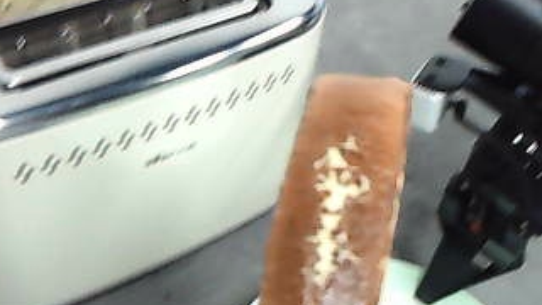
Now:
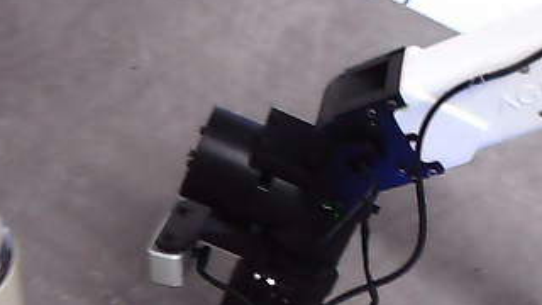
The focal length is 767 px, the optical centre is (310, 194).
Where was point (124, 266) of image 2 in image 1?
hidden
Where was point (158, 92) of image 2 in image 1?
out of view
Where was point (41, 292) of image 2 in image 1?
hidden
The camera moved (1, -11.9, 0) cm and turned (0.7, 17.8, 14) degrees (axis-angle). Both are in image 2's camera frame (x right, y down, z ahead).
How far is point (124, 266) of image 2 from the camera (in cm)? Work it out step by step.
Match in image 1: hidden, so can't triangulate
Depth ≈ 66.3 cm
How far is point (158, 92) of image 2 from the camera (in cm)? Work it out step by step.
Match in image 1: out of view, so can't triangulate
Depth ≈ 83.0 cm
